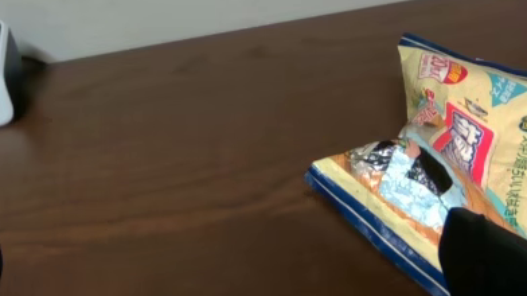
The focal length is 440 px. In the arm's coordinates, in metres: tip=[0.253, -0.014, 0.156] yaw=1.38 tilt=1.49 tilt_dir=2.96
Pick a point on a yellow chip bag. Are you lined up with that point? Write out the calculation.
Yellow chip bag: at (471, 158)
Going straight down, the gripper lands: below the picture
Offset right in the picture ≈ 0.163 m
Offset up in the picture ≈ 0.181 m
Picture right, in the arm's axes = (cos(yaw), sin(yaw)) = (cos(1.38), sin(1.38)) = (0.190, 0.982)
Picture up, in the arm's axes = (-sin(yaw), cos(yaw)) = (-0.982, 0.190)
Move = offset right · picture right + offset up · picture up = 0.163 · (0.190, 0.982) + 0.181 · (-0.982, 0.190) = (-0.147, 0.194) m
New position = tip + move = (0.253, -0.014) + (-0.147, 0.194) = (0.106, 0.180) m
Length of the move = √((-0.147)² + 0.194²) = 0.243 m
Lined up (within 0.02 m)? 0.243 ≥ 0.02, so no
